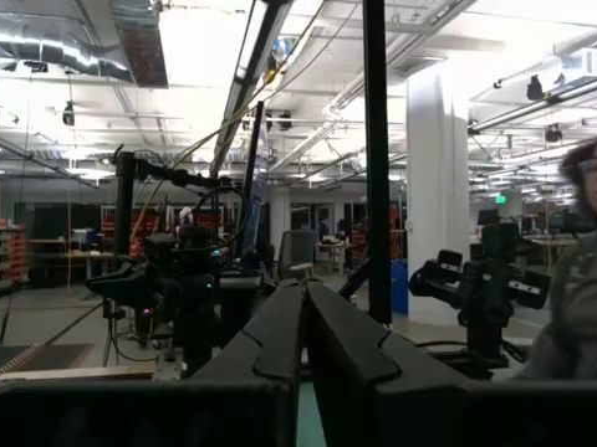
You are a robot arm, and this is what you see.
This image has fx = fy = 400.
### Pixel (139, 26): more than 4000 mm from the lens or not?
No.

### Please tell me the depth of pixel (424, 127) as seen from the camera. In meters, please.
~3.340 m.

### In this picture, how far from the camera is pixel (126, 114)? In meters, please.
~4.226 m.

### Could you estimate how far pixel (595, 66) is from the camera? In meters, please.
~3.155 m.

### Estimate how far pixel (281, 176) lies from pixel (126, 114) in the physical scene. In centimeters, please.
~181.5 cm.

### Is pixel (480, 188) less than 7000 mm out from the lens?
Yes.

